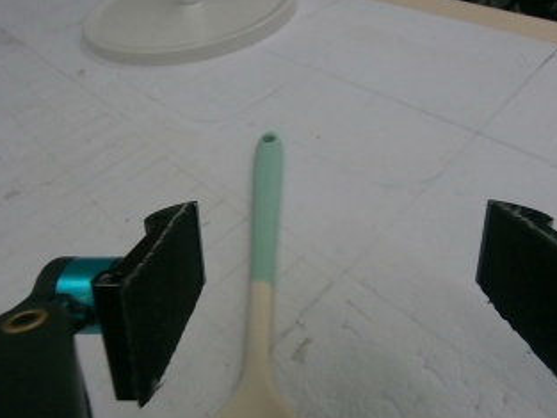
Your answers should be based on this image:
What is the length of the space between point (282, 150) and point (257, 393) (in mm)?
135

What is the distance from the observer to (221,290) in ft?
0.559

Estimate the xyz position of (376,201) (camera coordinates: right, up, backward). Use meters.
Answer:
(0.050, 0.004, -0.195)

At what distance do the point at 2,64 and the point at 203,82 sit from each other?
207mm

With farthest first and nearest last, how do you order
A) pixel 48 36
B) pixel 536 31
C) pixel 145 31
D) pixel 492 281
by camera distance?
pixel 48 36, pixel 145 31, pixel 536 31, pixel 492 281

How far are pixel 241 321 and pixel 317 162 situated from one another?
0.101 m

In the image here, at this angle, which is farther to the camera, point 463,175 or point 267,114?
point 267,114

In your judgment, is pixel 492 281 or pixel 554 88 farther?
pixel 554 88

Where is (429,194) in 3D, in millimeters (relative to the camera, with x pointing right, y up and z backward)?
(77, 7, -193)

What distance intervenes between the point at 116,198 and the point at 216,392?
4.97 inches

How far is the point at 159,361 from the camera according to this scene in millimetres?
77

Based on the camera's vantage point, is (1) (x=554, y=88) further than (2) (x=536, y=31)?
No

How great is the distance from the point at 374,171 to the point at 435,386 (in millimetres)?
113

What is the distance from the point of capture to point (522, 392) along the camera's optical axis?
12.7 centimetres

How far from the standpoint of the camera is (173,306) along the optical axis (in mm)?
85

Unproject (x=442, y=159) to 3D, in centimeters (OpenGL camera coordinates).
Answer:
(9.1, 2.8, -20.9)

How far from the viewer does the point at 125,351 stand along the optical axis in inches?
2.68

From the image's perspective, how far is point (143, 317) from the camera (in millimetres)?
72

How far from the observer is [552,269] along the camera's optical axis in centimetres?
7.4

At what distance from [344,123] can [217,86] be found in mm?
105

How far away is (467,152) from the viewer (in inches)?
8.28

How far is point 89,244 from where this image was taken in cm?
19.9

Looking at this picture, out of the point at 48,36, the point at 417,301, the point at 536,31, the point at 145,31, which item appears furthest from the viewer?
the point at 48,36
